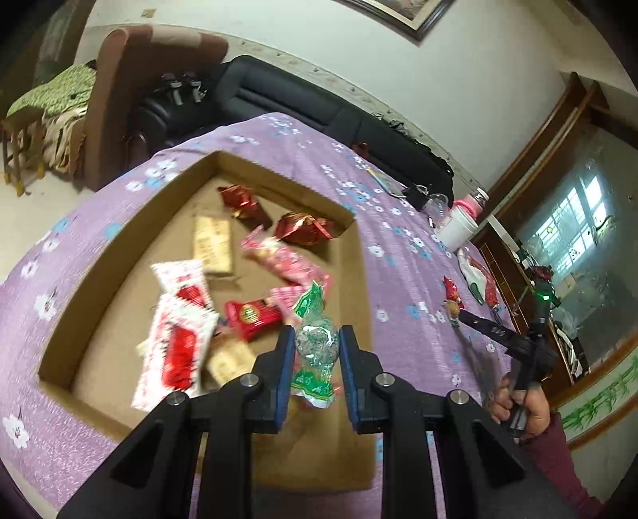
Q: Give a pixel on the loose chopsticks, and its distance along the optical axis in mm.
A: No loose chopsticks visible.
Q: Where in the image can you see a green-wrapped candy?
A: x=315, y=351
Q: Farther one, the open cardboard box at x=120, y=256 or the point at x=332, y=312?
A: The point at x=332, y=312.
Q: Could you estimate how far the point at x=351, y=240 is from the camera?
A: 307 mm.
